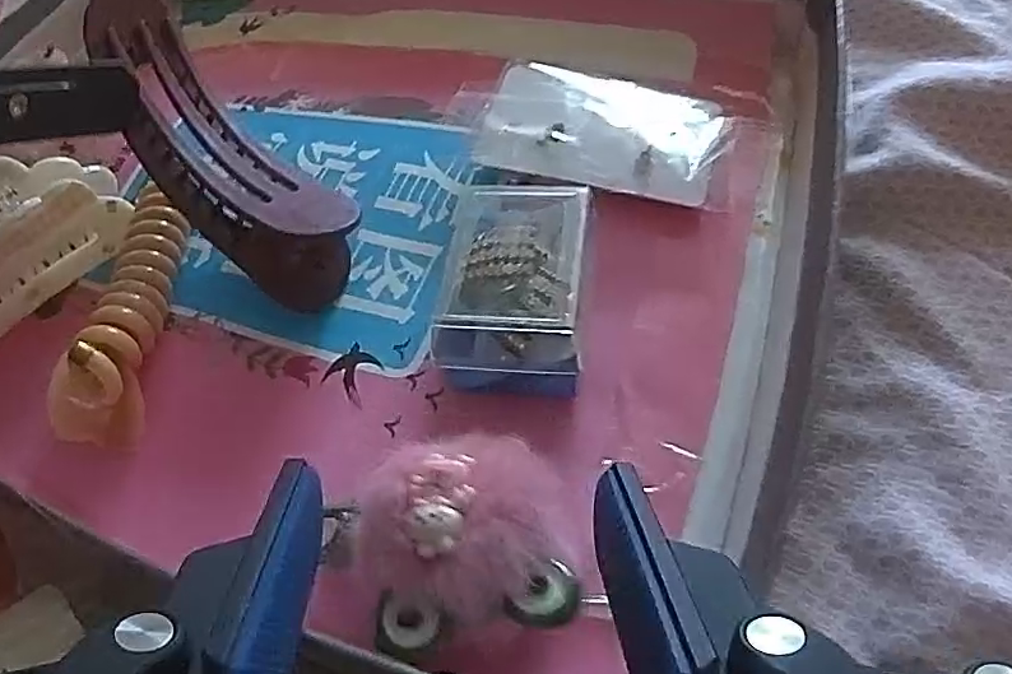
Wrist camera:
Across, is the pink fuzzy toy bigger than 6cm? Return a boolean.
False
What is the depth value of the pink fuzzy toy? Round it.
12cm.
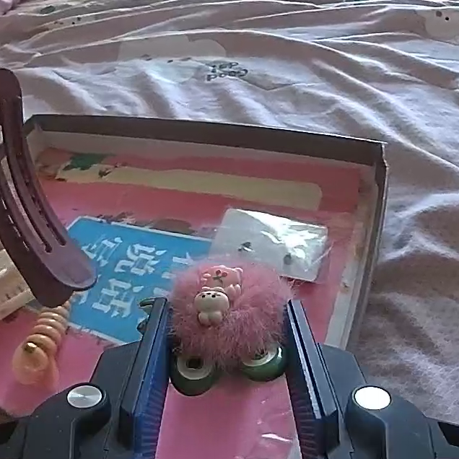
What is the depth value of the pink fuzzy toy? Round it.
11cm.
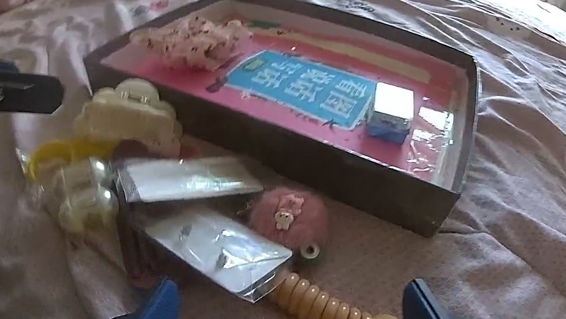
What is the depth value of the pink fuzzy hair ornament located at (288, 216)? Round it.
17cm.
